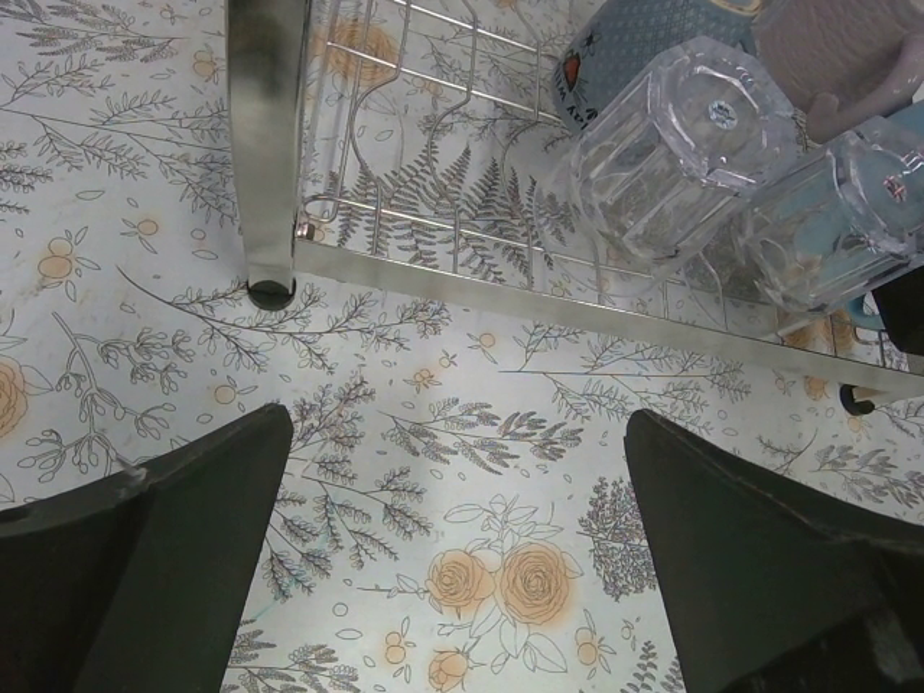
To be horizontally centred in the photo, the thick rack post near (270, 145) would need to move right.
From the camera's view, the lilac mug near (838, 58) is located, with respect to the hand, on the right.
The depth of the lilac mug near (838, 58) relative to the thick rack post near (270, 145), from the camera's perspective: farther.
